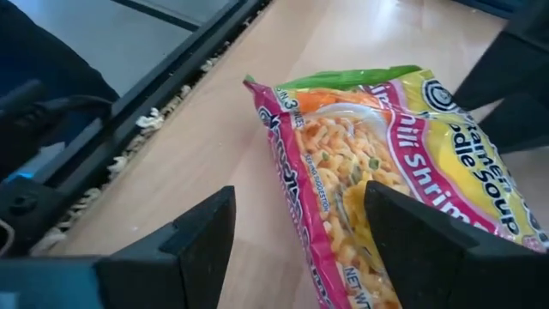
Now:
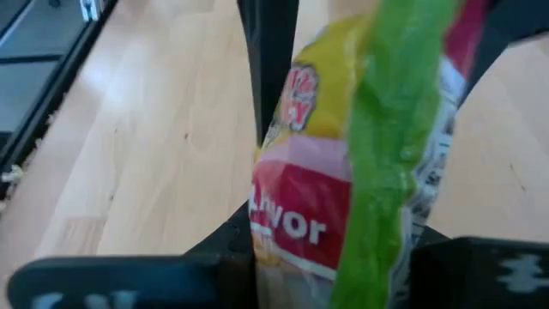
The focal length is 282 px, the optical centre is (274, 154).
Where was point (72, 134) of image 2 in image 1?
[231, 80]
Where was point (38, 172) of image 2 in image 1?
[171, 117]
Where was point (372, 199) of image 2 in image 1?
moved
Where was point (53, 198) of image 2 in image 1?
[193, 173]
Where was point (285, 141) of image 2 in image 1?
moved
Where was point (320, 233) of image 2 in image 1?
moved
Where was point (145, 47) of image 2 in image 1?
[336, 13]
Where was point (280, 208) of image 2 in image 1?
moved
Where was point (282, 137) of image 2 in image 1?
moved
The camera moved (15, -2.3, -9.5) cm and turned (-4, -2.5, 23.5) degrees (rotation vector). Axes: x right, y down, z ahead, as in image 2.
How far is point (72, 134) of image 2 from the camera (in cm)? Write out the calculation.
Same point in image 1: (231, 80)
Lens distortion: small
Without the rotation = (231, 80) rotated by (4, 2.5, -23.5) degrees = (212, 81)
Shift in x = 212 − 72 = 140 px
Pixels from centre = 212 − 274 = -62 px
Depth = (focal length × move right − pixels from centre × move ahead) ÷ shift = (282 × 15 − (-62) × (-9.5)) ÷ 140 = (4230 − 589) ÷ 140 = 3641 ÷ 140 = 26.0 cm
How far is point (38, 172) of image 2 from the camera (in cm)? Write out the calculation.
Same point in image 1: (171, 117)
Lens distortion: small
Without the rotation = (171, 117) rotated by (4, 2.5, -23.5) degrees = (174, 140)
Shift in x = 174 − 38 = 136 px
Pixels from centre = 174 − 274 = -100 px
Depth = (focal length × move right − pixels from centre × move ahead) ÷ shift = (282 × 15 − (-100) × (-9.5)) ÷ 136 = (4230 − 950) ÷ 136 = 3280 ÷ 136 = 24.1 cm
